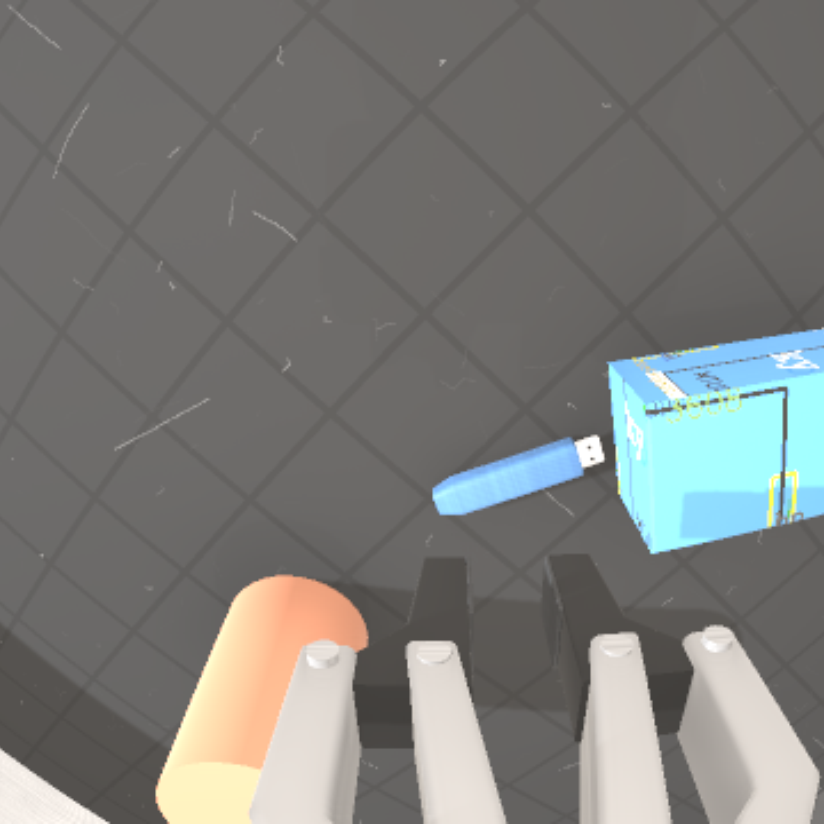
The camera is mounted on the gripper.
Please check if the fingers are aligned to the cylinder within 4 centimetres. Answer: No.
How far away along the pointing direction is the cylinder from the gripper fingertips? Answer: About 1.7 centimetres.
Along the gripper's pointing direction, would the plug lie beyond a 3.2 centimetres advance? Answer: Yes.
